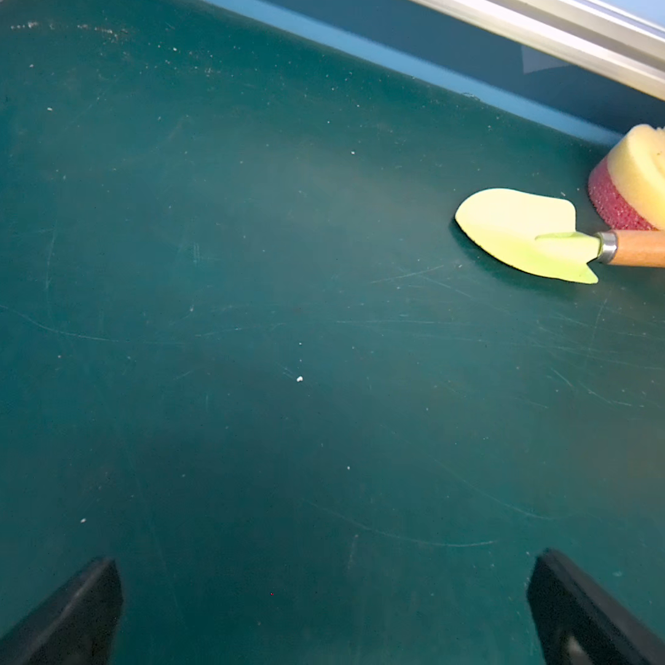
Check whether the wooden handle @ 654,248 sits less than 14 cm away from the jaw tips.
Nope
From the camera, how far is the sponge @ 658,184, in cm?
Around 28.1 cm
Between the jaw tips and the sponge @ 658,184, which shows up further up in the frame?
The sponge @ 658,184
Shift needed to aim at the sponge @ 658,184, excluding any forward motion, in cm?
22.8 cm to the right and 4.3 cm up
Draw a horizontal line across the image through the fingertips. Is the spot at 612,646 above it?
Nope
